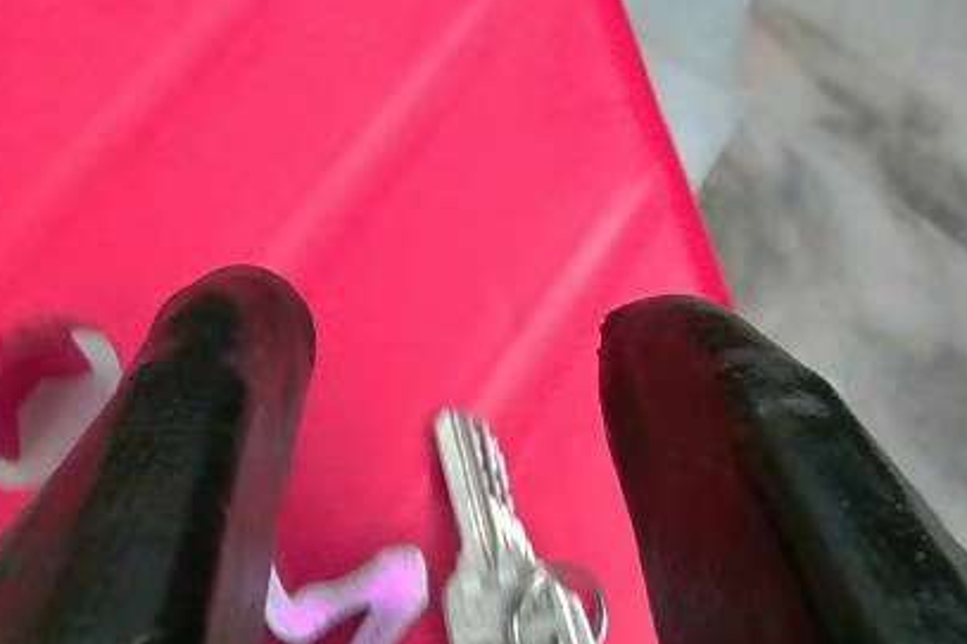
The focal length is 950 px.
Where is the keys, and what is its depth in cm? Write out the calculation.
Pixel: (509, 614)
Edges: (448, 634), (607, 625)
Apparent size = √((607 − 448)² + (634 − 625)²) = 159 px
Actual size ≈ 2.4 cm
Depth = focal length × actual size ÷ apparent size = 950 × 2.4 ÷ 159 = 14.3 cm
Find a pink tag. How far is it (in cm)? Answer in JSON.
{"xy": [381, 588], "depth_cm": 13.8}
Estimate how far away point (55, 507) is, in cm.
6.1
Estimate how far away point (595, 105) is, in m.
0.186
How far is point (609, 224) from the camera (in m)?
0.175
